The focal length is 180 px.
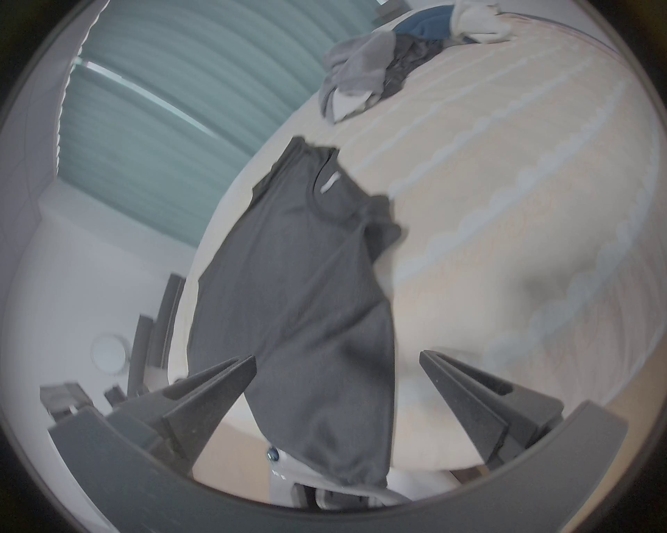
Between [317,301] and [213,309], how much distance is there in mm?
326

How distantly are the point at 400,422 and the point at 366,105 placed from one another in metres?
0.432

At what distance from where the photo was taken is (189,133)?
3.465 ft

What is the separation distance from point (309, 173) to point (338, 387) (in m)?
0.295

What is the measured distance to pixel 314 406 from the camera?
0.395 ft

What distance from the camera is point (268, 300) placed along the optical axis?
0.726 ft

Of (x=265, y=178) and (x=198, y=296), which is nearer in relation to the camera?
(x=265, y=178)

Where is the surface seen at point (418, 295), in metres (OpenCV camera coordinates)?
(0.058, 0.019, 0.113)

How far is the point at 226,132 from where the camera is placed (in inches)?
45.57

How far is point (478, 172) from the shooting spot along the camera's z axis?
108mm

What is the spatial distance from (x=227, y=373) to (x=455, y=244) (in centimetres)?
14.9

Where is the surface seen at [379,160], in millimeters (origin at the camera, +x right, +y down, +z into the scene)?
(55, -125, 189)

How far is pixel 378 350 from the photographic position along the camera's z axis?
110mm

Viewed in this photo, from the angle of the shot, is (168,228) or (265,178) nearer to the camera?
(265,178)

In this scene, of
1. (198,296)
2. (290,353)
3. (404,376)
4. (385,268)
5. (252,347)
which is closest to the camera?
(404,376)

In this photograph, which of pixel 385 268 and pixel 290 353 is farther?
pixel 290 353

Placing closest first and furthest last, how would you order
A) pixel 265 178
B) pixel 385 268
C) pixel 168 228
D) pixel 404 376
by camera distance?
pixel 404 376 < pixel 385 268 < pixel 265 178 < pixel 168 228

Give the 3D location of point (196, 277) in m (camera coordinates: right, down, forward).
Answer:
(-0.642, 0.051, 0.719)

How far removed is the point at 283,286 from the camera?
210 mm

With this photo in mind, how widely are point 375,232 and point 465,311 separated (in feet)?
0.297

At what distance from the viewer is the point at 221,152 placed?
1.290 metres

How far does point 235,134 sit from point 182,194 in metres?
0.948

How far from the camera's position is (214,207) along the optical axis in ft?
5.840
